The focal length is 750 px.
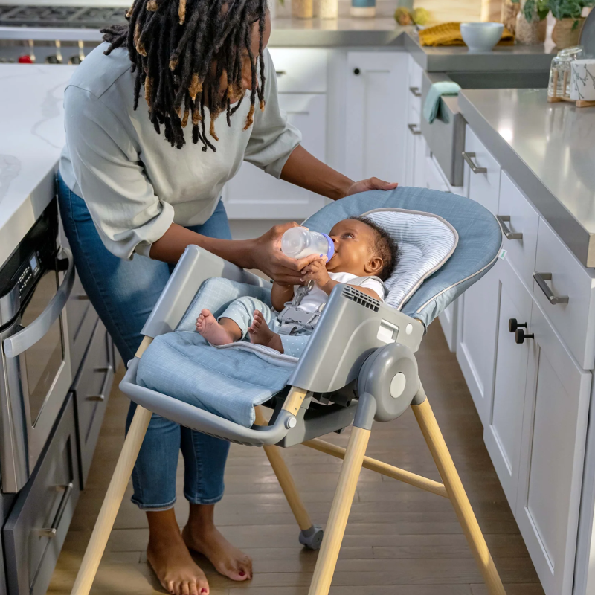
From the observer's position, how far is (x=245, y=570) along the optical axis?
166 cm

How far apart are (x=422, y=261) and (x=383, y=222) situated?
19 centimetres

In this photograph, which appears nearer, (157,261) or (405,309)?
(405,309)

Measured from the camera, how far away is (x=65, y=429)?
5.57ft

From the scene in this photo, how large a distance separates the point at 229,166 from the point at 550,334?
695 millimetres

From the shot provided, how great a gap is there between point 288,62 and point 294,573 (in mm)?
2311

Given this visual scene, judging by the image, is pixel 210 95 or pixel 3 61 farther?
pixel 3 61

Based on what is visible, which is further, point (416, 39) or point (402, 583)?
point (416, 39)

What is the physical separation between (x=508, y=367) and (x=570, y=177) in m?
0.53

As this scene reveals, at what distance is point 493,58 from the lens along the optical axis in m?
2.71

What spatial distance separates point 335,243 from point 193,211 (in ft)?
0.99

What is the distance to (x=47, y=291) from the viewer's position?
1.55m

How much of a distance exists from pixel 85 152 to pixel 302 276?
0.44 metres

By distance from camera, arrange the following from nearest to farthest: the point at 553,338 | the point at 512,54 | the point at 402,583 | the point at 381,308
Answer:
the point at 381,308, the point at 553,338, the point at 402,583, the point at 512,54

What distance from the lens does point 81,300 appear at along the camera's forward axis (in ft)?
6.31

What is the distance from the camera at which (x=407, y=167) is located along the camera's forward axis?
11.2ft

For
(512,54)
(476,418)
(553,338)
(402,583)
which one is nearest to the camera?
(553,338)

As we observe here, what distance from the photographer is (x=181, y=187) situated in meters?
1.46

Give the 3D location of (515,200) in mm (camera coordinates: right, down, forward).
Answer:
(466, -207, 1609)

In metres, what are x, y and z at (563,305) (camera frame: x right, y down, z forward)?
(0.46, 0.01, 1.29)

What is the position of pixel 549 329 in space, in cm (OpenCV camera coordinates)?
(46, 6, 139)

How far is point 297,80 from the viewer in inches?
131

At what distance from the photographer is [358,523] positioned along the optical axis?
1.83 m
